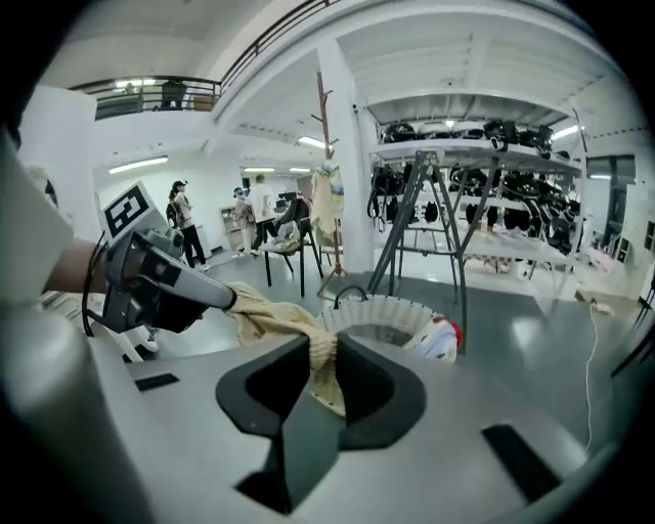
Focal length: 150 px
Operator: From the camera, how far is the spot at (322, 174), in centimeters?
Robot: Approximately 97.5 centimeters.
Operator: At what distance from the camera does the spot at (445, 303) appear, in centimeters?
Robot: Looks like 95.5 centimeters.
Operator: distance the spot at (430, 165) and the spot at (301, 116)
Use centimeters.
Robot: 347.4 centimeters
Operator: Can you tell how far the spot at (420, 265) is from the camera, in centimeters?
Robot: It's 156.2 centimeters away.
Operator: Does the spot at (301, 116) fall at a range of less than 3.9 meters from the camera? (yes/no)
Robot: Yes.
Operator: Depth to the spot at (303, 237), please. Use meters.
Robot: About 1.244 meters from the camera.
